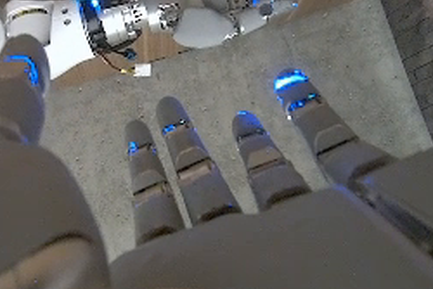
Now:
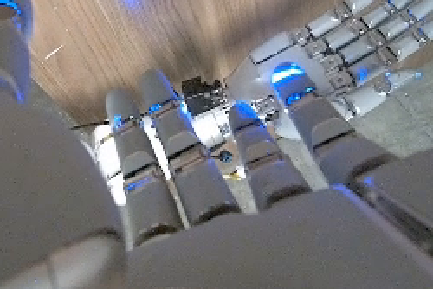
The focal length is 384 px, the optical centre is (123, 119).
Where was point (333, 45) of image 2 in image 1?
out of view
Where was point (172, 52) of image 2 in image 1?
out of view
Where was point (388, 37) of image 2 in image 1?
out of view
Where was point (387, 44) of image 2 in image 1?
out of view
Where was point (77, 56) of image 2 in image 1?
out of view
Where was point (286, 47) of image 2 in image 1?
out of view
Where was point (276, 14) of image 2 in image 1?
out of view
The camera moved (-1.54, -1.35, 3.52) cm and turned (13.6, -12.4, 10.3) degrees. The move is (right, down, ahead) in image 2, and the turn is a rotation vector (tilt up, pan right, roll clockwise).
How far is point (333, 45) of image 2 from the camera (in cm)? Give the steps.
Same point in image 1: out of view, so can't triangulate
Estimated depth ≈ 40.5 cm
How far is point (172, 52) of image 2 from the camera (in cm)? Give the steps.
Same point in image 1: out of view, so can't triangulate
Estimated depth ≈ 49.5 cm
